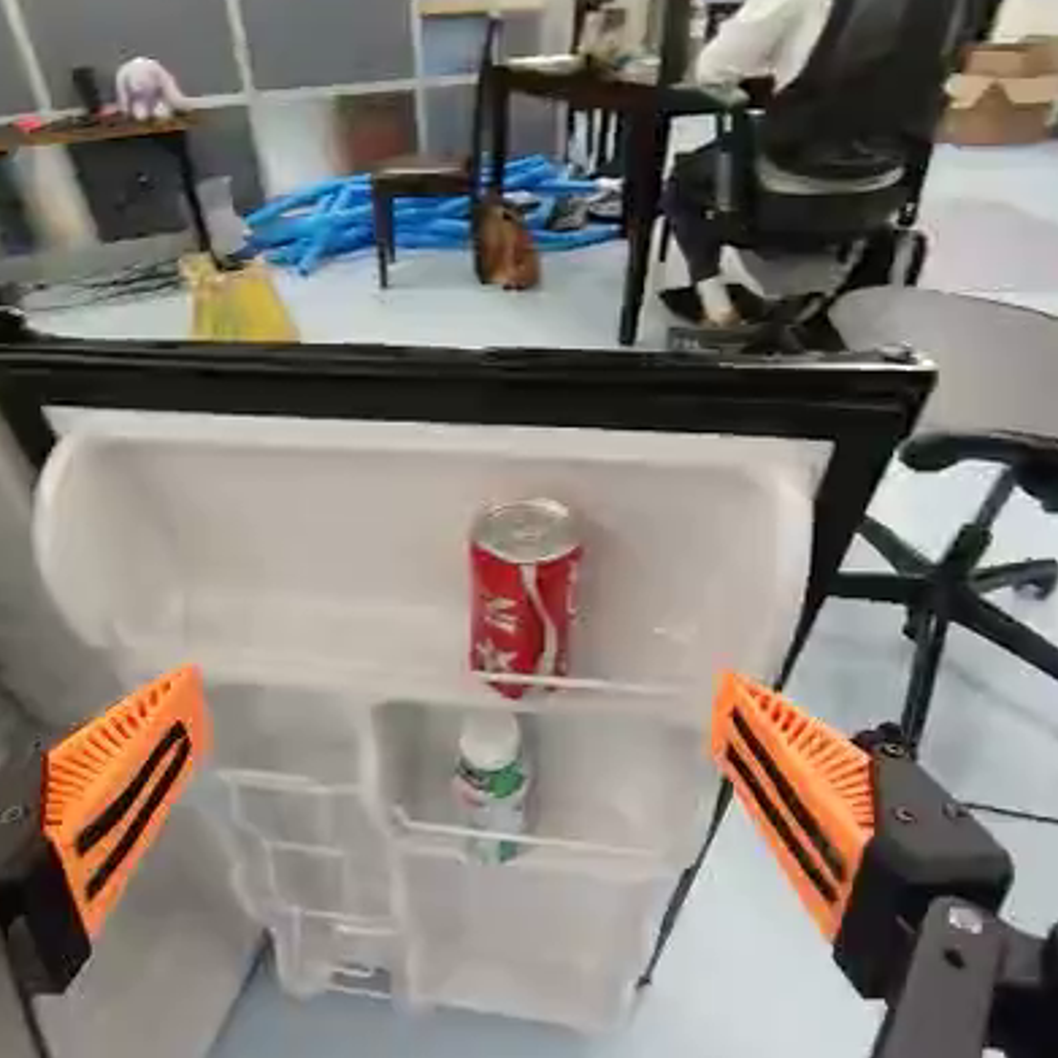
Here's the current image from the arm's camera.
Q1. how wide would u say the red can seen at (x=523, y=542) is
A1. Roughly 4.8 centimeters.

Q2. I want to know how far the red can seen at (x=523, y=542) is from the camera.
A2. Roughly 30.5 centimeters.

Q3. Let me know the length of the red can seen at (x=523, y=542).
A3. Roughly 9.2 centimeters.

